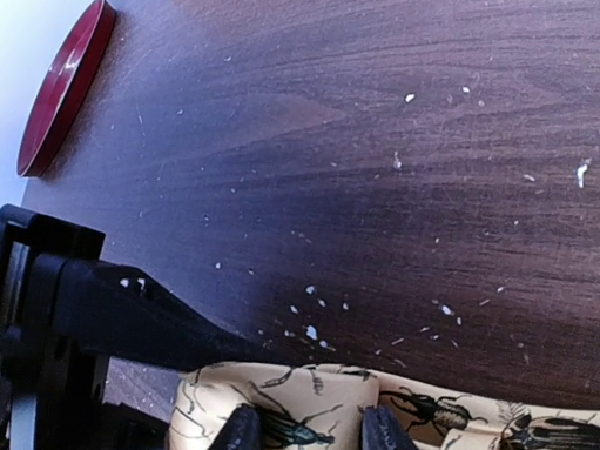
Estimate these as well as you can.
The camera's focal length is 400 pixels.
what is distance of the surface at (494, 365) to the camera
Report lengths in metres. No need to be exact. The camera is 0.10 metres from the surface at (494, 365).
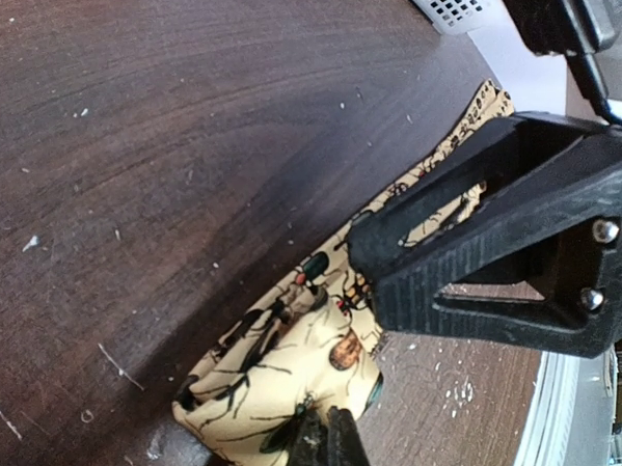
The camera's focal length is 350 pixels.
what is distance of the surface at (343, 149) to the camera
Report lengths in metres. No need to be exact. The camera is 0.17 metres from the surface at (343, 149).
